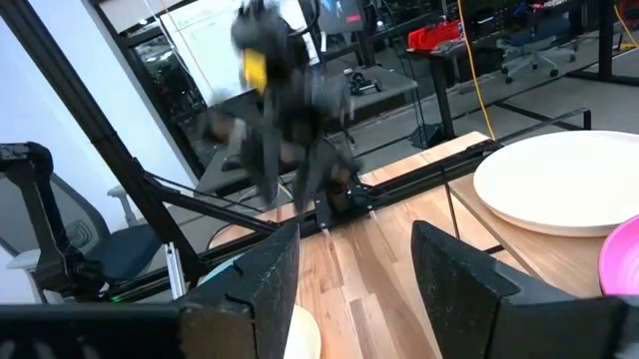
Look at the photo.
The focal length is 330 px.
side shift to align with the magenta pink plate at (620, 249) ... Right: 0.208 m
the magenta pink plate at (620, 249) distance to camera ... 0.238 m
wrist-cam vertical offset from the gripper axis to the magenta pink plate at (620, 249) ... Down: 0.077 m
